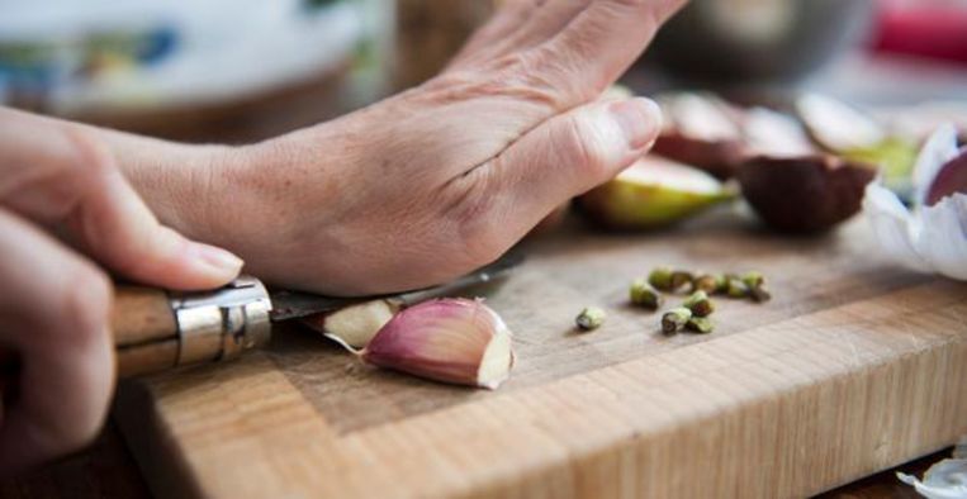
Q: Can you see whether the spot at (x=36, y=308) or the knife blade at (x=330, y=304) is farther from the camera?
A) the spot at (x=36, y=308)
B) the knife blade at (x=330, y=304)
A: B)
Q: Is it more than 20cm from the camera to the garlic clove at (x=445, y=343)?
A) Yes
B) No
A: A)
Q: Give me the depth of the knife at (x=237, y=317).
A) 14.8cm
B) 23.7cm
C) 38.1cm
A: C)
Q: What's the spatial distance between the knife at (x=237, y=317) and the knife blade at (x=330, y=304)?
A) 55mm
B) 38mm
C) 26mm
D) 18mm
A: B)
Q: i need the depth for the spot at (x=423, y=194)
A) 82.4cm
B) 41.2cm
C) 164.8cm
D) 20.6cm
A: B)
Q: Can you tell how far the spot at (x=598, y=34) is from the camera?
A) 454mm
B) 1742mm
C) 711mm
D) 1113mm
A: A)
